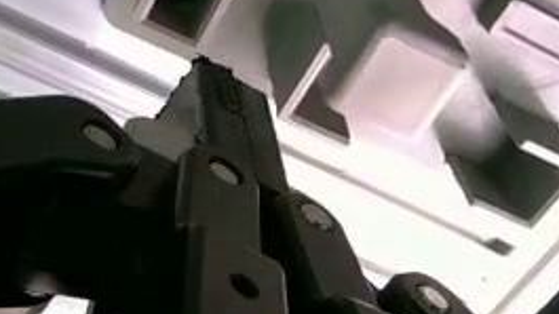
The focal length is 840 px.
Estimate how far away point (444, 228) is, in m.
0.410
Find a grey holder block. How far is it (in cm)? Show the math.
Position in the image: (534, 163)
Edge pixels: (484, 206), (550, 121)
Apparent size = sqrt((550 - 484)**2 + (206 - 121)**2) = 108 px
True size ~ 4.6 cm
Depth = focal length * true size / apparent size = 840 * 4.6 / 108 = 35.8 cm
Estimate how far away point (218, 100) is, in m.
0.153
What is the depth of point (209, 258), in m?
0.098
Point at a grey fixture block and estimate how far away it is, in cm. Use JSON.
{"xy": [507, 15], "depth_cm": 33.1}
